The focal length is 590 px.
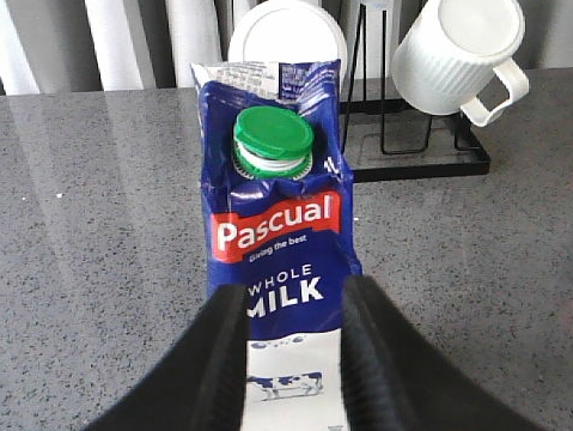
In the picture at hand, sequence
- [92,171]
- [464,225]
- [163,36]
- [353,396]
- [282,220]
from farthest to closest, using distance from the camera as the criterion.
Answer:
[163,36] > [92,171] > [464,225] > [282,220] > [353,396]

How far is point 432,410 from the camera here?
0.072m

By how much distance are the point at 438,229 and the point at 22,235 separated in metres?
0.325

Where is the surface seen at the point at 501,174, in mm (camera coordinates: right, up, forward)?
(193, 37, 518)

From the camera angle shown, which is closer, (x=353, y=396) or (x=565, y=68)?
(x=353, y=396)

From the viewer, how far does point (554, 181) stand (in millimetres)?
509

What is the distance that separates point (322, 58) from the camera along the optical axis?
40.5 cm

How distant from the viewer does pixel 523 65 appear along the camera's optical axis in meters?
0.715

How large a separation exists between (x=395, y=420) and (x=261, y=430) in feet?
0.787

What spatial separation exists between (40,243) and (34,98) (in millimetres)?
253

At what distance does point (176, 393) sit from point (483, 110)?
0.458 meters

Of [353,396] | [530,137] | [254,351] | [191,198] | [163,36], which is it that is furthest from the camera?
[163,36]

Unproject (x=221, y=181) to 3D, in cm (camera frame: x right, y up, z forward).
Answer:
(-2.3, 1.2, 21.4)

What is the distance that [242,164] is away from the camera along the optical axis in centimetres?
21.9

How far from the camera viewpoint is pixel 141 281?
42.6 cm

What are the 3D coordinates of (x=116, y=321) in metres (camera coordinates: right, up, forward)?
(-0.112, -0.069, 0.400)

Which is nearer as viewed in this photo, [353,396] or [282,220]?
[353,396]

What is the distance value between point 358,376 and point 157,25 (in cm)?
61.0

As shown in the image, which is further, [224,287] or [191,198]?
[191,198]

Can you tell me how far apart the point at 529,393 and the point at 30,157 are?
0.460 m

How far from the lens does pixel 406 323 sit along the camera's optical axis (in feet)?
0.308

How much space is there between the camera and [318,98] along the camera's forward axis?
0.236 meters

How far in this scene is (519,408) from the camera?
33.9cm
